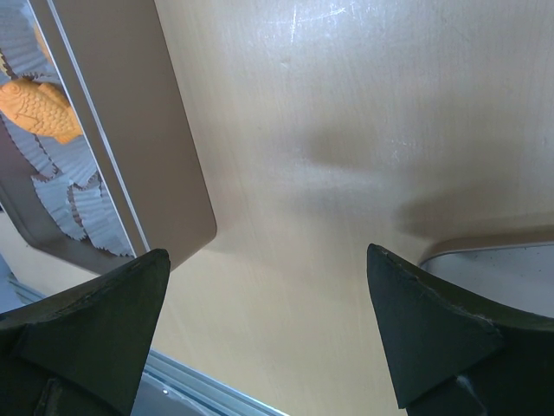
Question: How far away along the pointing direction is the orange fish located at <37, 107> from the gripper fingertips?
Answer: 110 millimetres

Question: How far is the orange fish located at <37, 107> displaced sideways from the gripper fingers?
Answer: left 149 millimetres

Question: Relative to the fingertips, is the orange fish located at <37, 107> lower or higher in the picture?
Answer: higher

